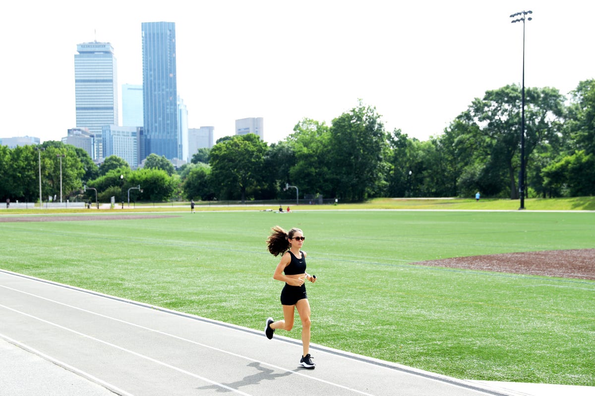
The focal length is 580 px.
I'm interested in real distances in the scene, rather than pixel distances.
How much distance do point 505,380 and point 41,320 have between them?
675 cm

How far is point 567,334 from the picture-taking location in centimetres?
809

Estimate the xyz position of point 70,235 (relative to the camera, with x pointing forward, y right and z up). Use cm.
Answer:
(2936, -1146, -191)

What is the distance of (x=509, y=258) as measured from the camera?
17891 mm

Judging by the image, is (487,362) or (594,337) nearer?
(487,362)

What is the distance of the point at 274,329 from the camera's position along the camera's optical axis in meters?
7.12

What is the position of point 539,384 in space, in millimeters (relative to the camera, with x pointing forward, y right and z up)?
(5785, 2400, -1859)

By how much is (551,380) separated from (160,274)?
10.7m

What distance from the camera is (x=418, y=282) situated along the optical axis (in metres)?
13.1

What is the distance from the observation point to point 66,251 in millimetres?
21219

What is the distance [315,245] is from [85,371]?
57.6 feet

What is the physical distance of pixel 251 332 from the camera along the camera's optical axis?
8.09m

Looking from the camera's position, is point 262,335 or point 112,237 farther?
point 112,237

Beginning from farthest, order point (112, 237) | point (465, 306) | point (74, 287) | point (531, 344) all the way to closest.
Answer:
point (112, 237), point (74, 287), point (465, 306), point (531, 344)

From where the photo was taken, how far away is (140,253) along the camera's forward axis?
20.2 metres

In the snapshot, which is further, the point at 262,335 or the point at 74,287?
the point at 74,287

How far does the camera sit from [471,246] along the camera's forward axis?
2245 cm

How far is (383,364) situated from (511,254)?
14079 mm

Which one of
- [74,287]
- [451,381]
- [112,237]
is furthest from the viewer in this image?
[112,237]

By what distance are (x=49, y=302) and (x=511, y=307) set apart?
8214mm

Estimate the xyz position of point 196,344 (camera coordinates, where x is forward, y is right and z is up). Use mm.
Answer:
(7438, -1294, -1870)

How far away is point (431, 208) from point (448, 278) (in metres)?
61.1

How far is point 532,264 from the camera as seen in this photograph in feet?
54.2
